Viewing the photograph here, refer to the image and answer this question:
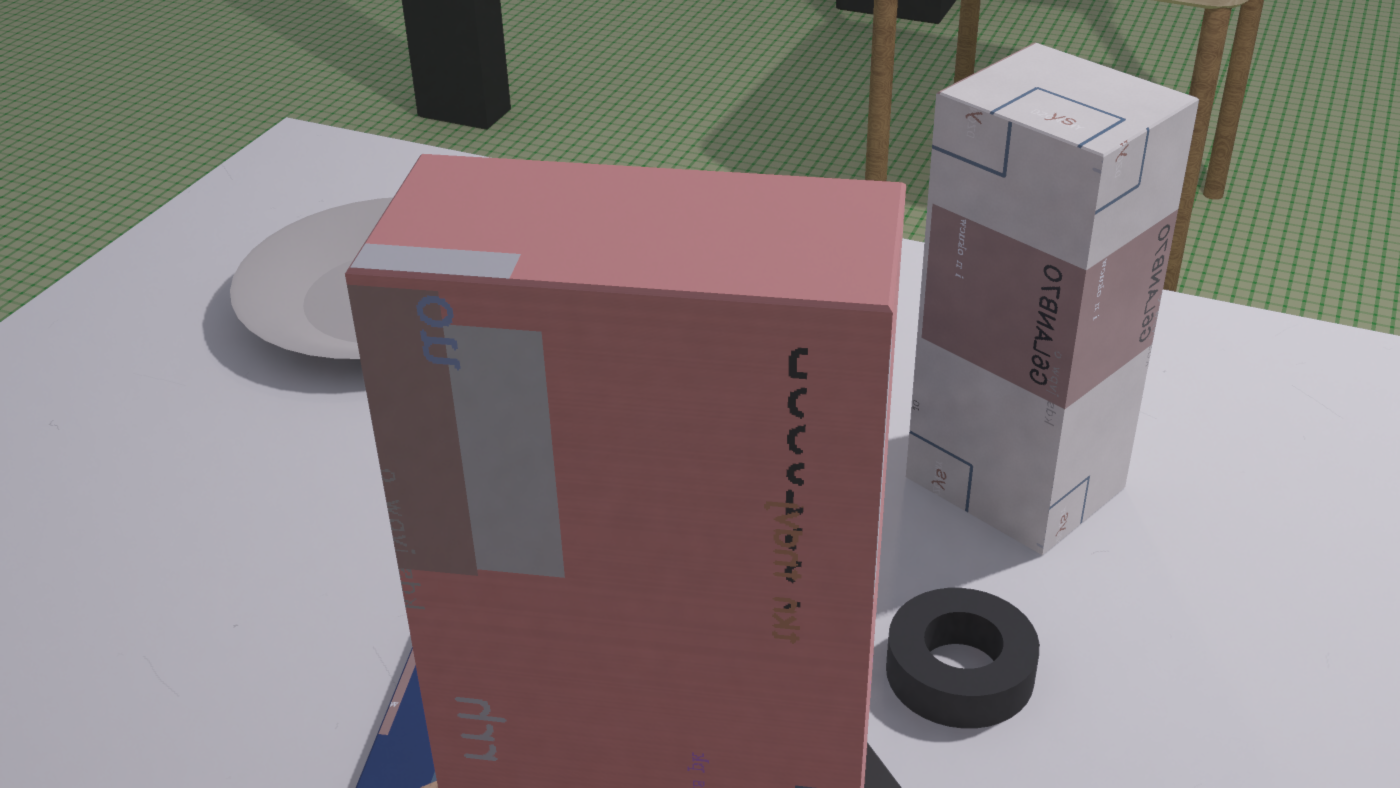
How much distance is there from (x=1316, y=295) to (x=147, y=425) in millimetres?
1632

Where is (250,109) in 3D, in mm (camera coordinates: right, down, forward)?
(-724, -458, 2494)

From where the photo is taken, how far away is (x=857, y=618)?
276mm

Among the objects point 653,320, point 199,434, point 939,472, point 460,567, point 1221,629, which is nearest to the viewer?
point 653,320

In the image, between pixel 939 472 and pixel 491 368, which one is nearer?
pixel 491 368

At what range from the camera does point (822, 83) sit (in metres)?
2.534

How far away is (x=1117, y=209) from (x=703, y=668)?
0.374 metres

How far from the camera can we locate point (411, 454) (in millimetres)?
270

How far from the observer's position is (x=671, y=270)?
9.70 inches

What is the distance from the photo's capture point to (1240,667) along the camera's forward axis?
641mm

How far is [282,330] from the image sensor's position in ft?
2.723

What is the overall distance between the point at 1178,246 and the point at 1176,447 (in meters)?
1.164

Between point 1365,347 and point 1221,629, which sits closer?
point 1221,629

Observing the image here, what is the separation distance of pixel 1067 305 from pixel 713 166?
1.722 m

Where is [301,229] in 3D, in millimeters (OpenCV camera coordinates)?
(-233, -96, 907)

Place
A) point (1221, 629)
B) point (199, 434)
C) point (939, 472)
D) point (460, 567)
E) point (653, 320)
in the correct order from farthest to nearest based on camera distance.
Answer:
point (199, 434) > point (939, 472) > point (1221, 629) > point (460, 567) > point (653, 320)

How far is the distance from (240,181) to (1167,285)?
4.078ft

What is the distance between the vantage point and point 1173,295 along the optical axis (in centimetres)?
86.7

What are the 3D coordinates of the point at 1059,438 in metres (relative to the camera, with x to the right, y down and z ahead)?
(0.153, 0.019, 0.657)

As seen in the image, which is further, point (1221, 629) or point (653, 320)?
point (1221, 629)

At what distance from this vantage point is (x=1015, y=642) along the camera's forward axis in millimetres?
629

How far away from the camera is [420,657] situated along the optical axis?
30.1 centimetres

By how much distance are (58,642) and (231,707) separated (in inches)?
3.62
